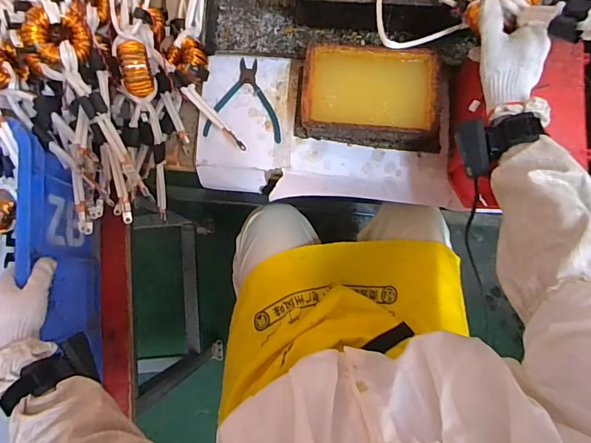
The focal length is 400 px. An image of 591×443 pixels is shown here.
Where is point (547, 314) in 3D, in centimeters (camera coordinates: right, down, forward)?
(21.7, 8.0, 33.8)

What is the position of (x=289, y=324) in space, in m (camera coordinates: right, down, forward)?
(-0.009, 0.158, 0.610)

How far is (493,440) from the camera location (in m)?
0.26

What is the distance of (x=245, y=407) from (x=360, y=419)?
99 mm

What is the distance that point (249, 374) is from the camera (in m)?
0.59

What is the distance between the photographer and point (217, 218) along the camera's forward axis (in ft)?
4.46

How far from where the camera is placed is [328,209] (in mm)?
1266

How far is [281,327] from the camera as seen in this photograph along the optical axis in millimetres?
609

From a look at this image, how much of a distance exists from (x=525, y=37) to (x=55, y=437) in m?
0.68

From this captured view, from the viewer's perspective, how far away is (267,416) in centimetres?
31.6

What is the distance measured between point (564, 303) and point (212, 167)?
1.678ft

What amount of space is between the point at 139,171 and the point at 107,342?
300mm

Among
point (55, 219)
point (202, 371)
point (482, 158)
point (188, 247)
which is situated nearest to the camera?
point (482, 158)

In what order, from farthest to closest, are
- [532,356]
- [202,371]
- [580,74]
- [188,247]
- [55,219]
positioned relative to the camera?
1. [188,247]
2. [202,371]
3. [55,219]
4. [580,74]
5. [532,356]

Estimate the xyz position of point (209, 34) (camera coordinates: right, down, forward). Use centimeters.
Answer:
(-14.4, -31.3, 67.2)

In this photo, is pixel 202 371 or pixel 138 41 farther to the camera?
pixel 202 371

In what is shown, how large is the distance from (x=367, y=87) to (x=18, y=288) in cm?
54.8

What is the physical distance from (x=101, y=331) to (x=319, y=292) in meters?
0.38

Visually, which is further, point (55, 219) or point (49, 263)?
point (55, 219)

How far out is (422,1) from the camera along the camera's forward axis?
575 mm

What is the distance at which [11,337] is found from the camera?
1.496ft

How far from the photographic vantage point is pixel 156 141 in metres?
0.64

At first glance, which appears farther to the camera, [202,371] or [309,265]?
[202,371]
